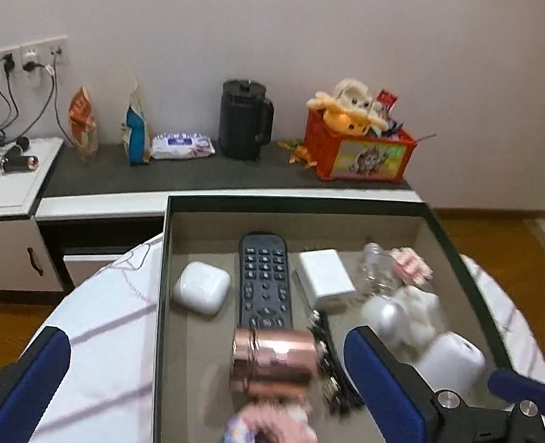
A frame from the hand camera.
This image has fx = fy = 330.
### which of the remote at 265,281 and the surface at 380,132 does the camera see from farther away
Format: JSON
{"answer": "surface at 380,132"}

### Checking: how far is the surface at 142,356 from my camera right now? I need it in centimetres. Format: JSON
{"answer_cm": 23}

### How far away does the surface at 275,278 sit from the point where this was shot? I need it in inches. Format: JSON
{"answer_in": 11}

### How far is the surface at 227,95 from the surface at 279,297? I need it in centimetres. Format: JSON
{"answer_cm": 78}

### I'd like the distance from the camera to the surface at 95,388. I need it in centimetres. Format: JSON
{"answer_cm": 20}

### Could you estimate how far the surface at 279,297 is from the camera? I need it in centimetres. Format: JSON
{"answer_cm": 27}

